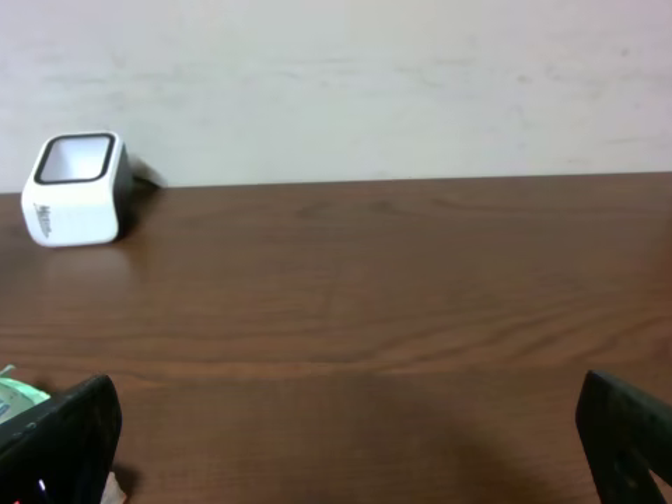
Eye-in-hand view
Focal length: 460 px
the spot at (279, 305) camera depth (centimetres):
38.2
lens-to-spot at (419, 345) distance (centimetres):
33.8
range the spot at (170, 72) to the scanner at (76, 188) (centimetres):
17.4
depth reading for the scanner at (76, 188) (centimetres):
44.6
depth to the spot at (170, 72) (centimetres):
52.0
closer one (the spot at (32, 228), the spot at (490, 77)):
spot at (32, 228)
